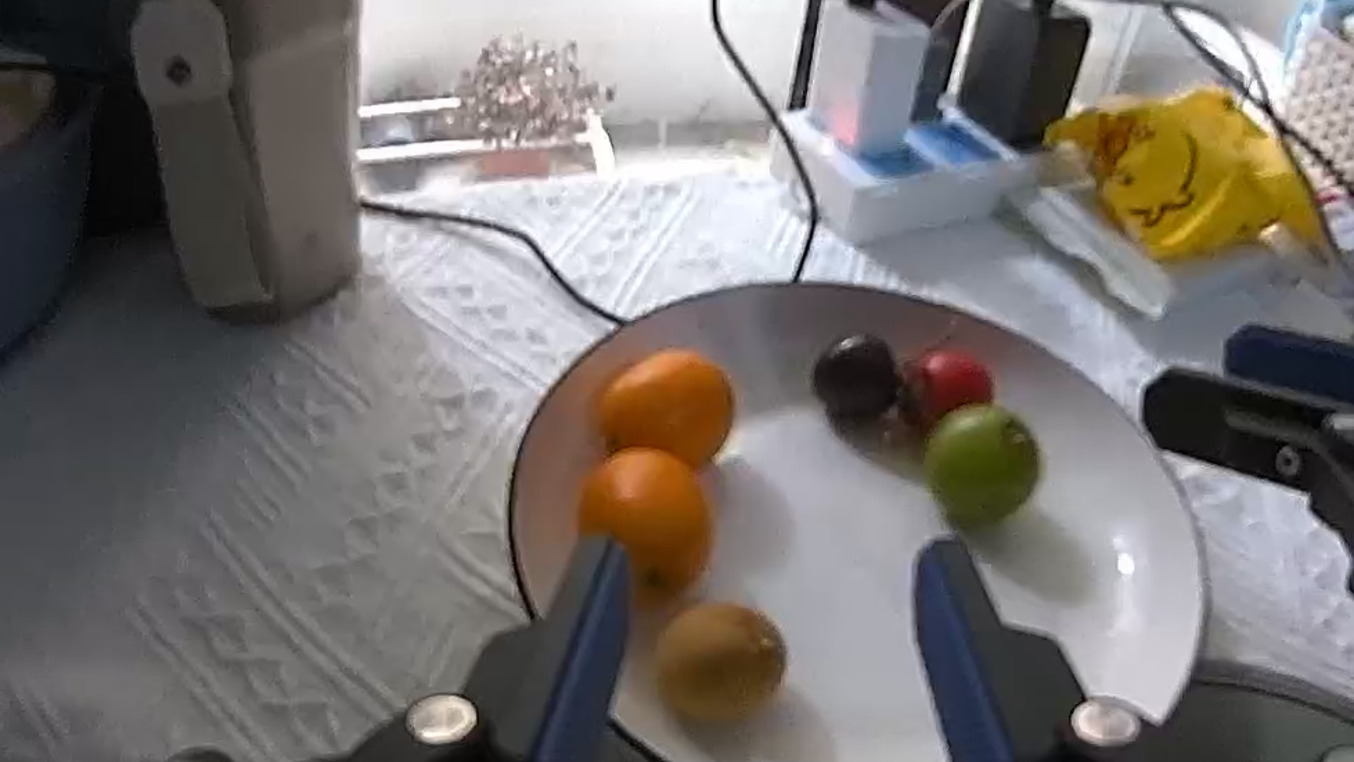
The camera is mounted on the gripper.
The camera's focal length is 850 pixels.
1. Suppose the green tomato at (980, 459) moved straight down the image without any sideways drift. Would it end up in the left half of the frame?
no
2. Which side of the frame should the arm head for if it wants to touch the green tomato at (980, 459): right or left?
right
